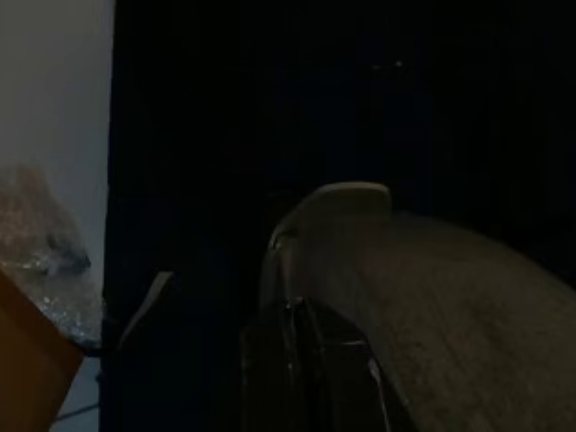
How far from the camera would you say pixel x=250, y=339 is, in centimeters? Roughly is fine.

10

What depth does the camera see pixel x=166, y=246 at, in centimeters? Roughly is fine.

64

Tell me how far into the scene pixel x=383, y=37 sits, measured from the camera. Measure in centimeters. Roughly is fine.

67

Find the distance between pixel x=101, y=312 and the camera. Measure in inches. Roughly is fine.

25

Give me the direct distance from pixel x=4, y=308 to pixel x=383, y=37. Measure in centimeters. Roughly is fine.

39

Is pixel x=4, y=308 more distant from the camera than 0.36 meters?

Yes

